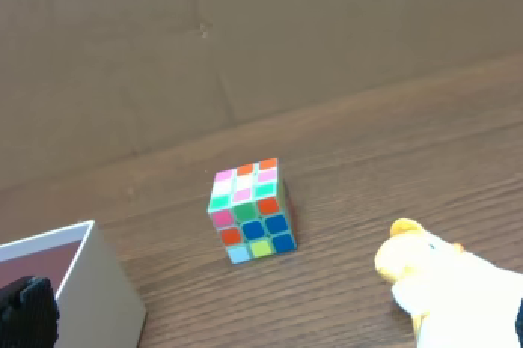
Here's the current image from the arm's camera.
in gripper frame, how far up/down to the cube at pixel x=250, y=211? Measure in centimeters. Down 14.5 centimeters.
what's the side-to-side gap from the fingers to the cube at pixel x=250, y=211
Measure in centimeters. Left 2.4 centimeters.
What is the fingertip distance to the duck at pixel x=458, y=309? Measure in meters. About 0.172 meters.
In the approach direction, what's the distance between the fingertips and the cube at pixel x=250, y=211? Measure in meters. About 0.243 meters.
